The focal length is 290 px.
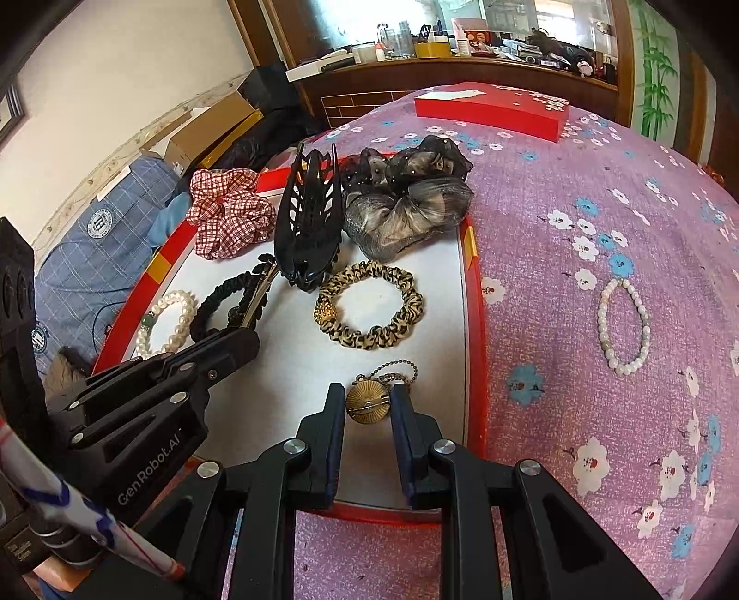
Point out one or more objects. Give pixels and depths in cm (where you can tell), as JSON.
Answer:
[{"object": "small pearl bracelet", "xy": [623, 323]}, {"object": "round brass brooch", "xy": [366, 400], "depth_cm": 12.4}, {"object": "red-rimmed tray", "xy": [475, 323], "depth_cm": 12.4}]

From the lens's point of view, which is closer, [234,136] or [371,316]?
[371,316]

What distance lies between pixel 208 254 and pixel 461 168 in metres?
0.200

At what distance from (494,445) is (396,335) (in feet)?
0.238

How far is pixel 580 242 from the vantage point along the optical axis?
0.163 meters

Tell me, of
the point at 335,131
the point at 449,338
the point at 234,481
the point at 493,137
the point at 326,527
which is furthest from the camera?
the point at 335,131

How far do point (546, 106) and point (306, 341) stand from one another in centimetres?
48.7

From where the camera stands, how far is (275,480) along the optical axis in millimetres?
62

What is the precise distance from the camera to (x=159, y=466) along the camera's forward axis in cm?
6.3

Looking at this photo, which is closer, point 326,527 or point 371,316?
point 326,527

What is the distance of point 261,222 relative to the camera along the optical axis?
20.4cm

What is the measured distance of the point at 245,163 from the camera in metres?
0.818

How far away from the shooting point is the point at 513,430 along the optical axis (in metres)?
0.110

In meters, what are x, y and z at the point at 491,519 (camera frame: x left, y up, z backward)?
(-0.029, -0.046, -0.048)

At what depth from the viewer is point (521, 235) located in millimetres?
178

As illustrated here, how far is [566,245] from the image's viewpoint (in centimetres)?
16.4

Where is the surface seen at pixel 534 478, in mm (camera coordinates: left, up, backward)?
(-46, -44, -58)

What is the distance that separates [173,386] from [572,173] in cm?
37.6
